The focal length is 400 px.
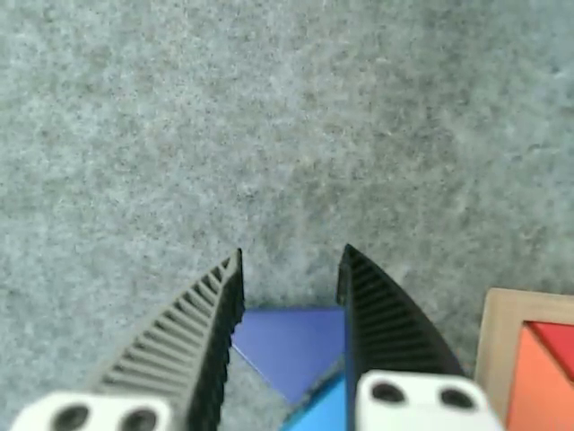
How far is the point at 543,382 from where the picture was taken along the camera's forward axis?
0.151 metres

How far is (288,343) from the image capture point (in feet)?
0.477

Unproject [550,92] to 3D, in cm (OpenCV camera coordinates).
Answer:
(10.2, -4.8, 15.6)

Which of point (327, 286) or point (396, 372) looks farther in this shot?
point (327, 286)

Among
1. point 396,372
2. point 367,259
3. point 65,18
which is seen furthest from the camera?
point 65,18

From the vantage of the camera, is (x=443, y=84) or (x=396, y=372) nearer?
(x=396, y=372)

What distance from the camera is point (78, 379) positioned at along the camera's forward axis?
0.513 feet

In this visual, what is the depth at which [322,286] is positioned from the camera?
0.511ft

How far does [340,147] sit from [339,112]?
13mm

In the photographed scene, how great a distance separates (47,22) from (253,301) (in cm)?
12.9

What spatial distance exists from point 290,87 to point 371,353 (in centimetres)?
10.3

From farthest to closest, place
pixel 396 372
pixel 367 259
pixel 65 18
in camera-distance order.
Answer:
pixel 65 18
pixel 367 259
pixel 396 372

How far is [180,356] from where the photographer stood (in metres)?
0.085

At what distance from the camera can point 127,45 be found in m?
0.151

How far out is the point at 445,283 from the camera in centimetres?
15.7

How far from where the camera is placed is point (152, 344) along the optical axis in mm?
87

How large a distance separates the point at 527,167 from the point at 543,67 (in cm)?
3.8

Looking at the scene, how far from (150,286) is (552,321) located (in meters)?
0.151

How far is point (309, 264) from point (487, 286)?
7.0 centimetres

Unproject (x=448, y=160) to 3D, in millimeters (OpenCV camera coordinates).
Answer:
(63, -21, 156)

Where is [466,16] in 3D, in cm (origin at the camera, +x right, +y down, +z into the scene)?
(6.9, -7.5, 15.3)

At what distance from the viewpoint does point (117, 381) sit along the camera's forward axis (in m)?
0.078

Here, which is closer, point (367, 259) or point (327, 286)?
point (367, 259)
